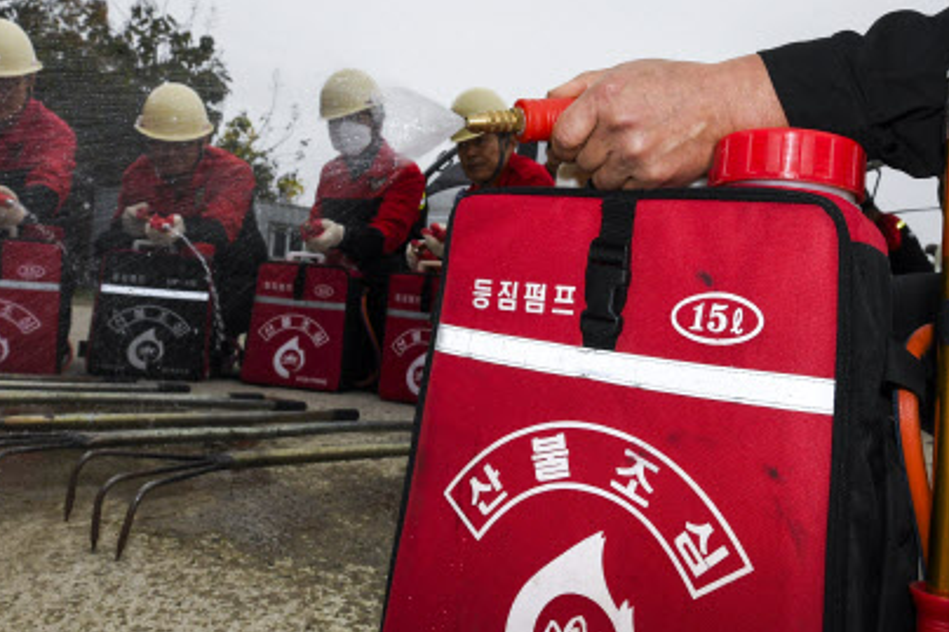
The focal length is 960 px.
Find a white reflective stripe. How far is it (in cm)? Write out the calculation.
Location: (644, 372)
Edges: (433, 344), (832, 400)
Apparent size = √((832 - 433)² + (400 - 344)²) = 403 px
Actual size ≈ 26.5 cm
Depth = focal length × actual size / apparent size = 960 × 26.5 / 403 = 63.1 cm
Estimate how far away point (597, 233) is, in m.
0.68
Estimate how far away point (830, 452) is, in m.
0.59
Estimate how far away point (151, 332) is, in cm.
258.5
